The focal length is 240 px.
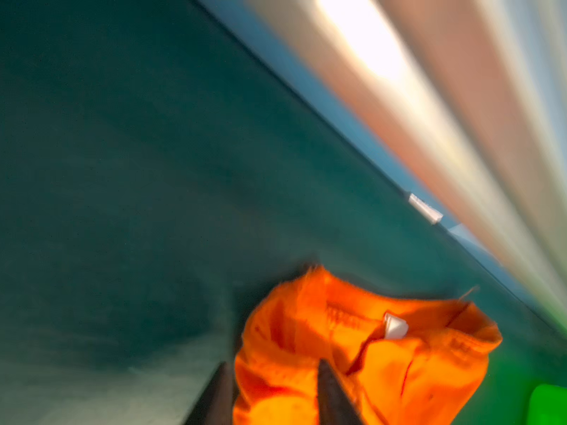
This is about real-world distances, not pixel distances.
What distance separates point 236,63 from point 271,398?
0.14m

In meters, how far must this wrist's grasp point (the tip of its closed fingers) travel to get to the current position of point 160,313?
0.05

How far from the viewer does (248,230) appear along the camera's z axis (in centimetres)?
11.6

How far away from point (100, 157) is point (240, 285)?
0.247ft

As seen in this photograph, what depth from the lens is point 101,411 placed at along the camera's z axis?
8.5 centimetres

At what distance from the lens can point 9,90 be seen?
0.07 meters

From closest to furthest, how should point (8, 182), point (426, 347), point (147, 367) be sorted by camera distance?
point (8, 182)
point (147, 367)
point (426, 347)

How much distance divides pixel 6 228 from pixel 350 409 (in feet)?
0.38

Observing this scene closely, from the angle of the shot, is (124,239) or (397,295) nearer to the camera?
(124,239)

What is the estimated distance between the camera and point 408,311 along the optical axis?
0.18 meters

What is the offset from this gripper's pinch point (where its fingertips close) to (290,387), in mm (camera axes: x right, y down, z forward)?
(7, 16, 5)

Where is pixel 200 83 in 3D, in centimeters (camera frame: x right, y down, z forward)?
(-3.7, -5.2, 10.3)

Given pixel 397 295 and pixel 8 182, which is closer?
pixel 8 182

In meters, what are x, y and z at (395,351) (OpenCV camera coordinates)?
(0.075, 0.088, 0.163)

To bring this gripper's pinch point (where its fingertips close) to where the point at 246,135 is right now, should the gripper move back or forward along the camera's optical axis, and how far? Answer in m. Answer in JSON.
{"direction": "forward", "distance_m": 0.022}

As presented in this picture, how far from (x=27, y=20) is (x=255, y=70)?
8.1 centimetres

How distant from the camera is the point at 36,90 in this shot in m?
0.07

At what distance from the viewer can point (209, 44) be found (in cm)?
10.5

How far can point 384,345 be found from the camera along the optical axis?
0.16 meters

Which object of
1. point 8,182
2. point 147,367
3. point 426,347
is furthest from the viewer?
point 426,347

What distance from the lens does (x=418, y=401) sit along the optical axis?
173 mm

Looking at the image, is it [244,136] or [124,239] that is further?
[244,136]

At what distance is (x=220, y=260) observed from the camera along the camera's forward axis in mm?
109

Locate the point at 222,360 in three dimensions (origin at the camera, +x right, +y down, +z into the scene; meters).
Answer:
(-0.029, 0.065, 0.109)

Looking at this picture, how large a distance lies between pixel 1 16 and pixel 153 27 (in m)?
0.04

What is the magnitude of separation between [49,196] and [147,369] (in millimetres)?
71

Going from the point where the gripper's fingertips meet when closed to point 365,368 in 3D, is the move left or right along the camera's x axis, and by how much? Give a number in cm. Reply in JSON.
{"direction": "right", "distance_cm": 5.6}
